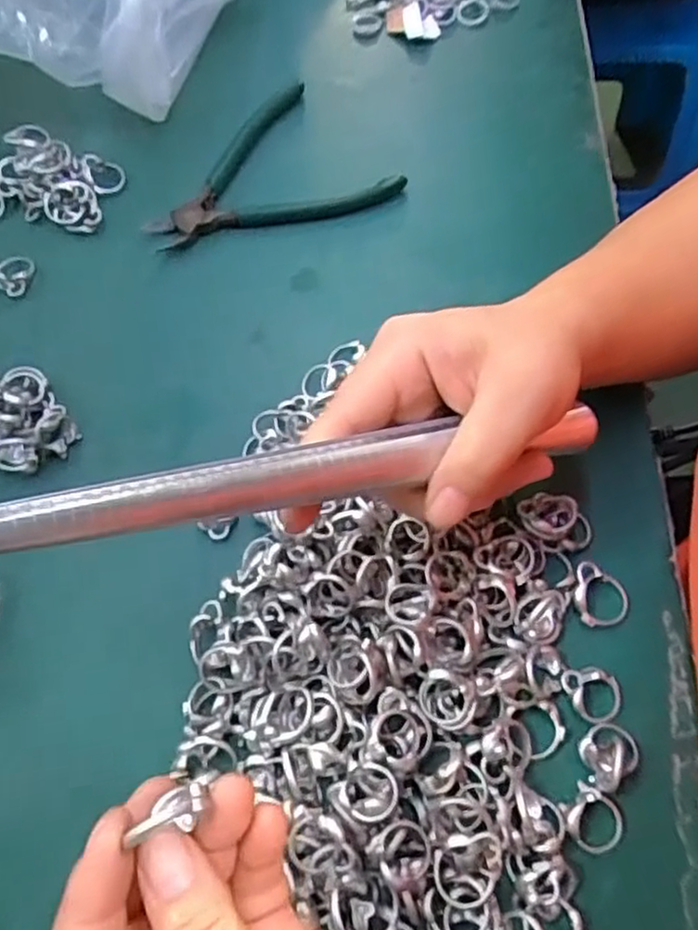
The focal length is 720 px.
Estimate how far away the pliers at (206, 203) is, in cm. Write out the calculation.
Opposite edges: (301, 82), (156, 235)
Physical size across the line of sight ~ 13.1 cm
Size in the image = sqrt((301 - 156)**2 + (235 - 82)**2) = 211 px
Depth = focal length * physical size / size in the image = 720 * 13.1 / 211 = 44.7 cm
